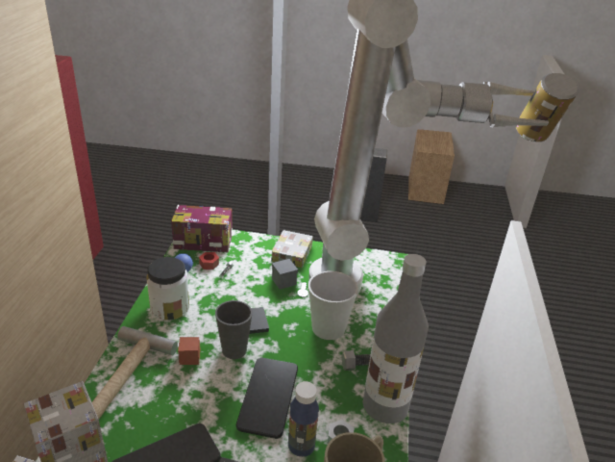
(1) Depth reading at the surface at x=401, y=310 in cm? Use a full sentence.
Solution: The range from the camera to the surface at x=401, y=310 is 83.0 centimetres.
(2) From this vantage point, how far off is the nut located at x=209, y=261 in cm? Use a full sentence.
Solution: Along the camera's viewing axis, the nut located at x=209, y=261 is 123.5 centimetres out.
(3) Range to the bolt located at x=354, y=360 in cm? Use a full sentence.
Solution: The photo places the bolt located at x=354, y=360 at a depth of 101.1 centimetres.
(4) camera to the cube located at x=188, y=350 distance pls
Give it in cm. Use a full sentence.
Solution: The camera sees the cube located at x=188, y=350 at a depth of 99.2 centimetres.
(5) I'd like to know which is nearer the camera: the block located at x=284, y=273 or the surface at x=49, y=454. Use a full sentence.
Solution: Checking the block located at x=284, y=273 against the surface at x=49, y=454, the one with less depth is the surface at x=49, y=454.
